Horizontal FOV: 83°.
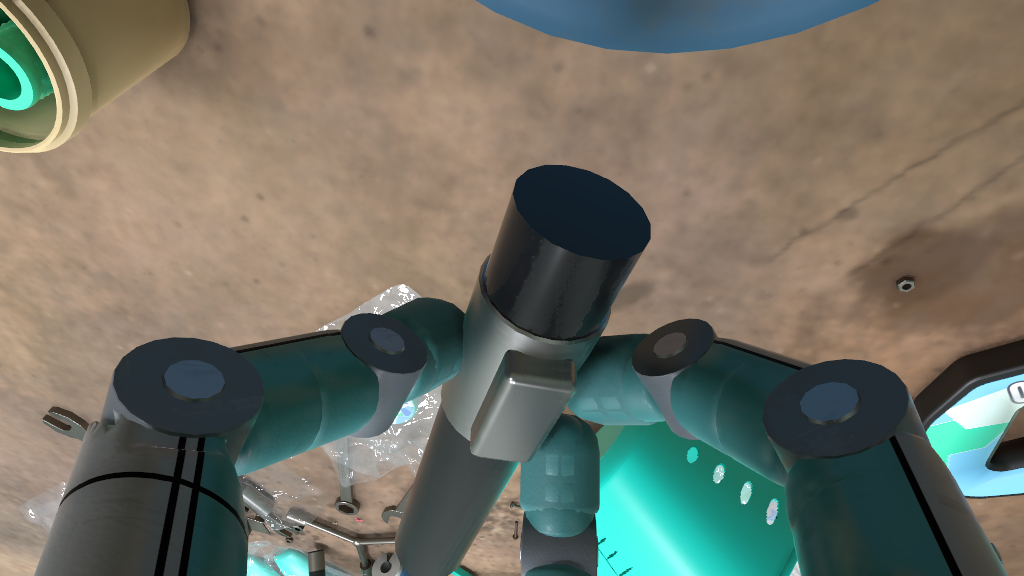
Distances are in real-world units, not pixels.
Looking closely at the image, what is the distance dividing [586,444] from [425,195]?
1.034 ft

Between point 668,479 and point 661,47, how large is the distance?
33.1 centimetres

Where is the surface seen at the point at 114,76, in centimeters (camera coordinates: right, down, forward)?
(-20.6, -10.9, 30.1)

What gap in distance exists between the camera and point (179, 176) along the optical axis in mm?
439

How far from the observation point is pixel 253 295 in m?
0.51

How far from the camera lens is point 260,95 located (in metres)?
0.38

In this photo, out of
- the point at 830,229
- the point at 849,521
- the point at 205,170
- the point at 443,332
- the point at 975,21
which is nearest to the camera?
the point at 849,521

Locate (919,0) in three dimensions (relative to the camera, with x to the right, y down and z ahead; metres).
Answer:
(0.207, -0.146, 0.295)

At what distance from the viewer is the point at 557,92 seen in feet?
1.16

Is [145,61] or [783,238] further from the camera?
[783,238]

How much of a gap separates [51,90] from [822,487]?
358 mm

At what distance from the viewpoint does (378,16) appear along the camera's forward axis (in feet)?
1.11

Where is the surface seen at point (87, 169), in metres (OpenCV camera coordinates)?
(-0.326, -0.091, 0.447)

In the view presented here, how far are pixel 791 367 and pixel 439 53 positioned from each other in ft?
1.03

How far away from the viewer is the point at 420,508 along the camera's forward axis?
166mm

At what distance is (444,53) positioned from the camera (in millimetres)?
348

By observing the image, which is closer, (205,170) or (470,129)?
(470,129)

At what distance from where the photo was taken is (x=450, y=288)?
0.47 meters

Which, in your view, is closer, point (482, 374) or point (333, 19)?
point (482, 374)

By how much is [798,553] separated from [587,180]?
0.07 meters

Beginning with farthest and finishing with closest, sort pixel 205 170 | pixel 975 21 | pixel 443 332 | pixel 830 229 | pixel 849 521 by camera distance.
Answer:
pixel 205 170 → pixel 830 229 → pixel 975 21 → pixel 443 332 → pixel 849 521

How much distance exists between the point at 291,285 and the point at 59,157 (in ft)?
0.63

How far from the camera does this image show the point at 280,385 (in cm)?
8.2
